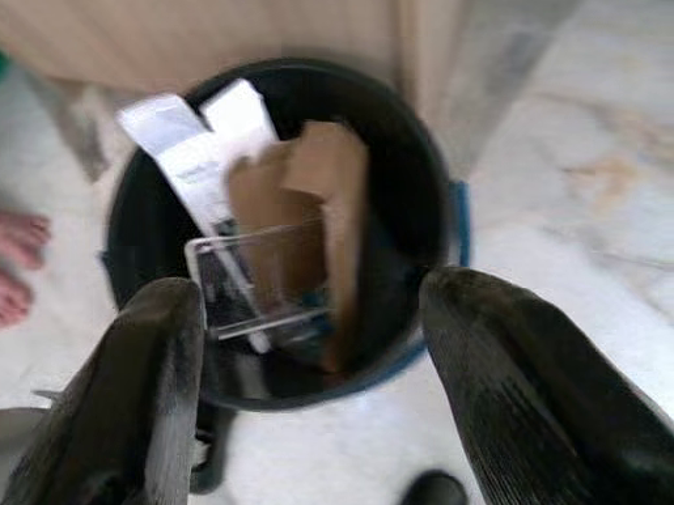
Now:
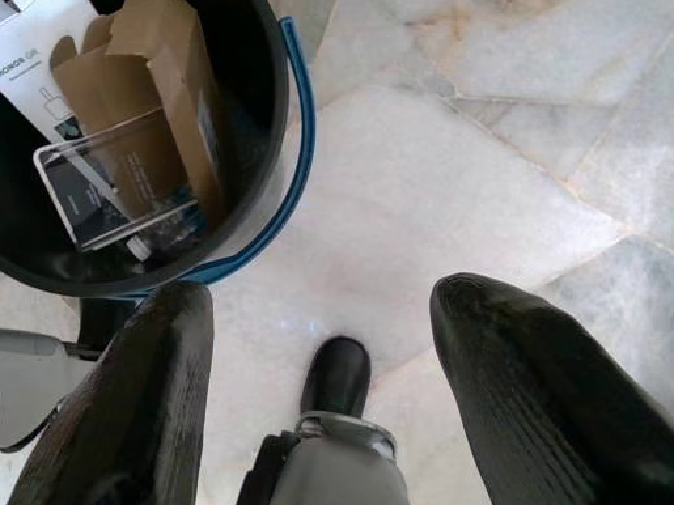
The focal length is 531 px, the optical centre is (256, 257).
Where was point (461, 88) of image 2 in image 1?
[614, 243]
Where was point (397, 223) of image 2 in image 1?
hidden
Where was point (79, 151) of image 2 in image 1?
[228, 247]
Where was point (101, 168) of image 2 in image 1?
[244, 264]
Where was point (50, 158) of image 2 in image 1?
[200, 250]
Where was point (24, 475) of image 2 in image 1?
on the gripper
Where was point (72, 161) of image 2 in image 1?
[219, 255]
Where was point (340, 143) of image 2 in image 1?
hidden
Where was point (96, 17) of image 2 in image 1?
[274, 143]
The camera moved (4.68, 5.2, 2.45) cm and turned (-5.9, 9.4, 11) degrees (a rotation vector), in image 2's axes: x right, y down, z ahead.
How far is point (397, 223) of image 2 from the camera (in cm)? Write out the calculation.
Same point in image 1: hidden, so can't triangulate
Depth by eye ≈ 62.9 cm
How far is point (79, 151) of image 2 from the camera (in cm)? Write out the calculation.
Same point in image 1: (228, 247)
Lens distortion: small
Corrected for the turn = (228, 247) rotated by (5.9, -9.4, -11) degrees = (132, 206)
Parallax in y = 206 - 151 = 55 px
Pixels from centre = 206 - 257 = -51 px
Depth = (focal length * move down - pixels from centre * move ahead) / parallax = (531 * 5.2 - (-51) * 2.45) / 55 = (2761.2 - (-124.95)) / 55 = 2886.15 / 55 = 52.5 cm
